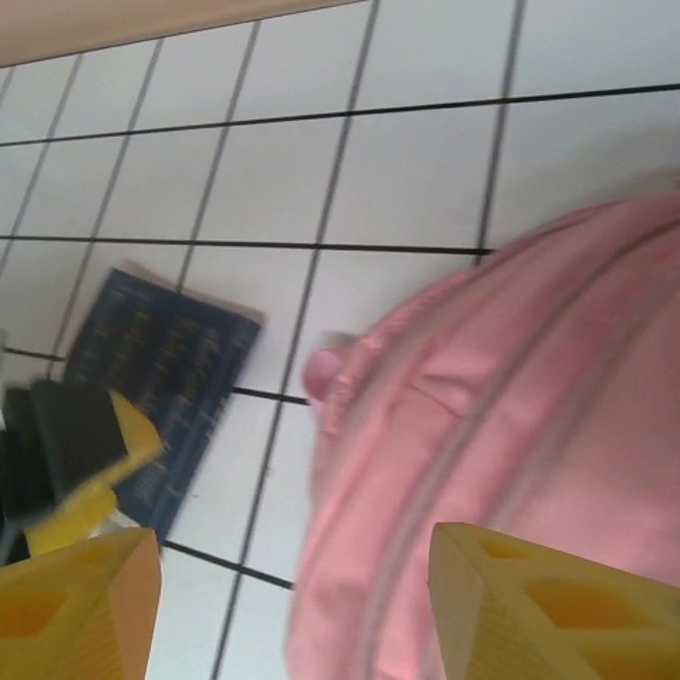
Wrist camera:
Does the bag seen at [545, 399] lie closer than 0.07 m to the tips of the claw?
nope
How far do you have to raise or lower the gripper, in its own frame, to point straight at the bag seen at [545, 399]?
down: 0.026 m
